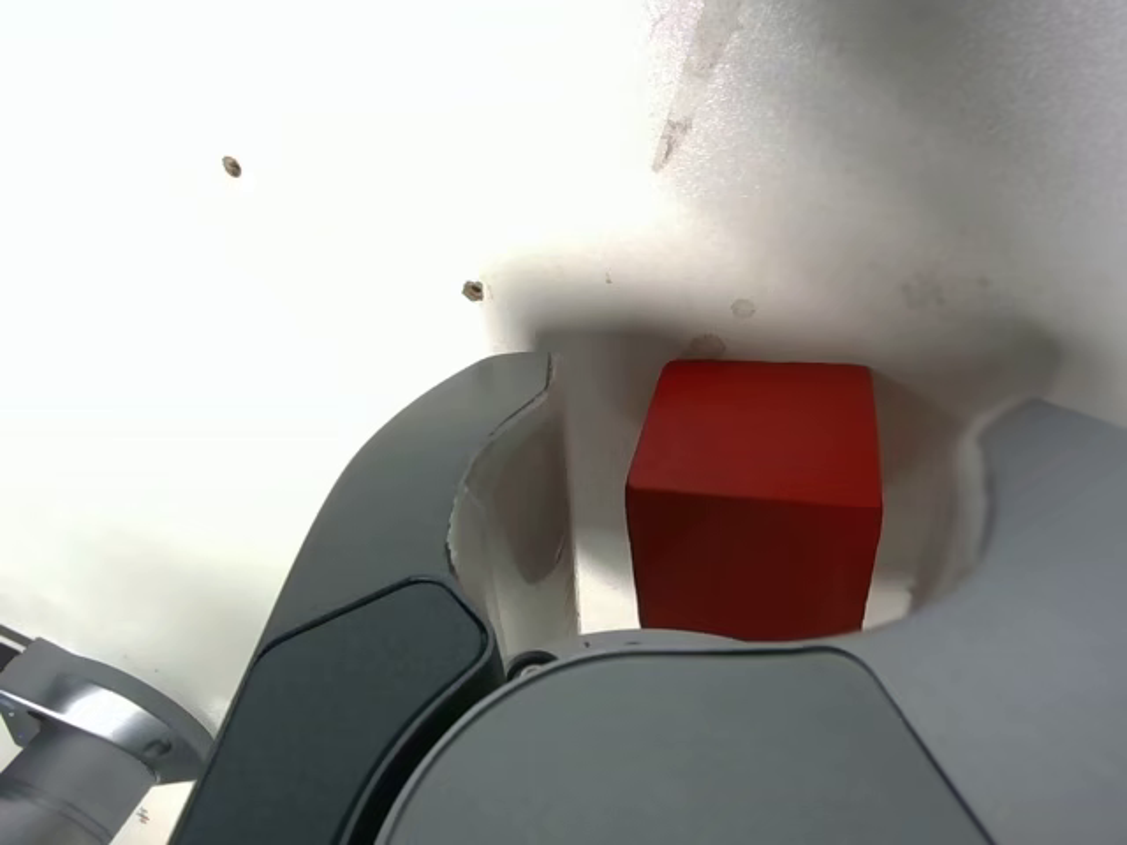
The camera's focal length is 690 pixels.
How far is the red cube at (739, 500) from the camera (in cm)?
10.2
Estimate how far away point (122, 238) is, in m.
0.167
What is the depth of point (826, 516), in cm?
10.2
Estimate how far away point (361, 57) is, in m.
0.123
